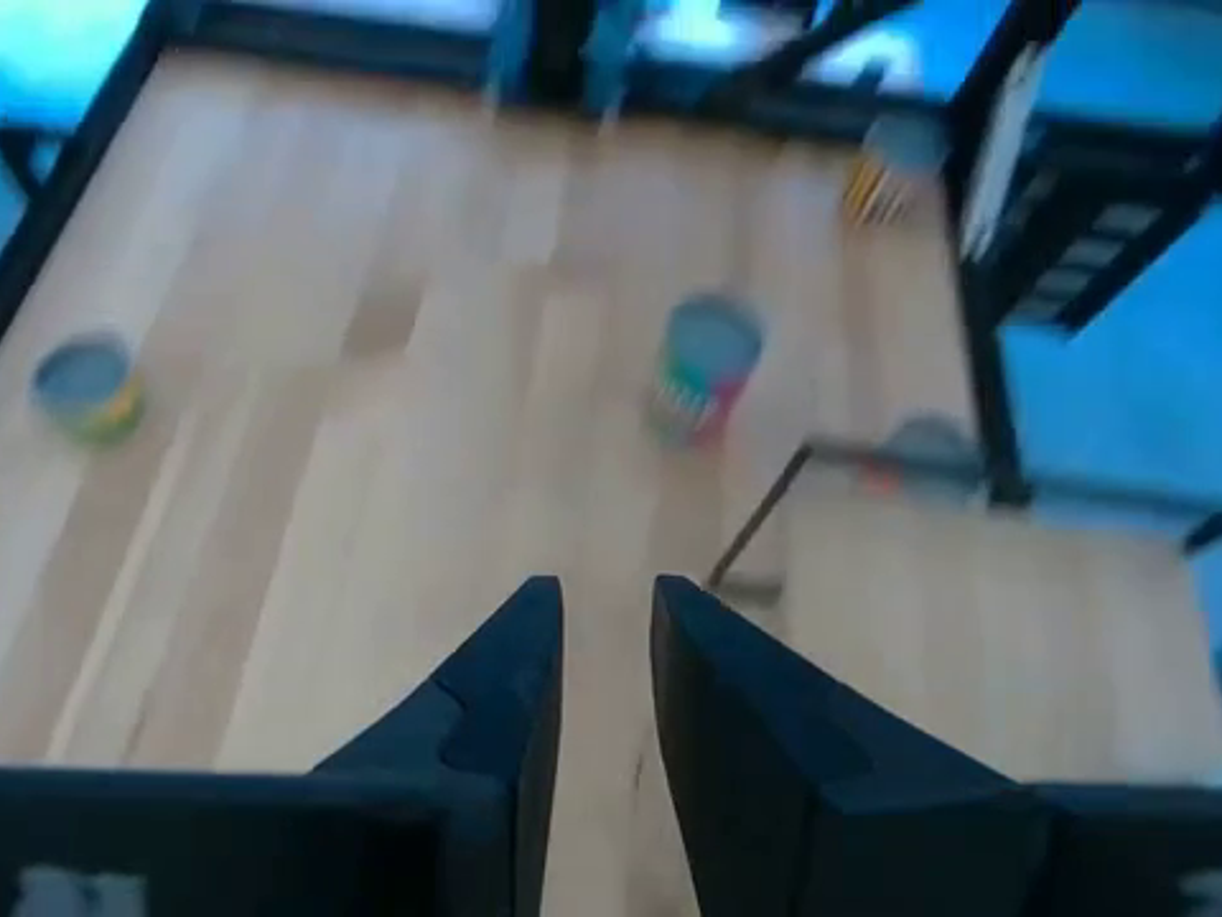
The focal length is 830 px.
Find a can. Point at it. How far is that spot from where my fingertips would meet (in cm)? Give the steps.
Where the fingertips would meet: at (600, 611), depth ≈ 11.0 cm
Can: at (85, 383), depth ≈ 54.5 cm
Ahead = object depth - fingertip depth = 54.5 - 11.0 = 43.5 cm
Right of the fingertips ≈ -30.2 cm
Down from the fingertips ≈ -7.5 cm
Total distance = √(ahead² + right² + down²) = √(43.5² + (-30.2)² + (-7.5)²) = 53.5 cm
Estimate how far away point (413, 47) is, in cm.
75.8
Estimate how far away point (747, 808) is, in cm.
7.1
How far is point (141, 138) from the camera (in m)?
0.70
